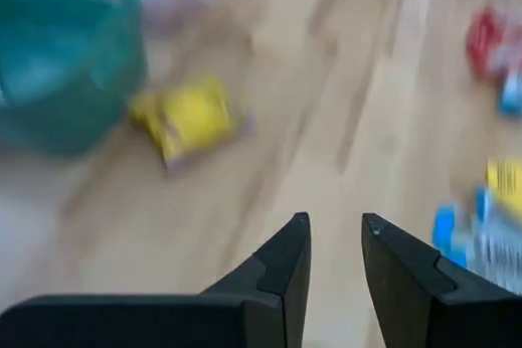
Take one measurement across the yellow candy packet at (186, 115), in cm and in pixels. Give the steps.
Actual size ≈ 6.9 cm
Opposite edges: (151, 136), (226, 92)
Size in the image = √((226 - 151)² + (136 - 92)²) = 87 px
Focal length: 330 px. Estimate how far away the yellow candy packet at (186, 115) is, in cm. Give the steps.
Distance = focal length · actual size / size in the image = 330 · 6.9 / 87 = 26.2 cm
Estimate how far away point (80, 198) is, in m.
0.221
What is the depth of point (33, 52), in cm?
27.5
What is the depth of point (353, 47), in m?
0.349
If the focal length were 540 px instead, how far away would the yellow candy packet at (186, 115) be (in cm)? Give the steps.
Distance = focal length · actual size / size in the image = 540 · 6.9 / 87 = 42.8 cm
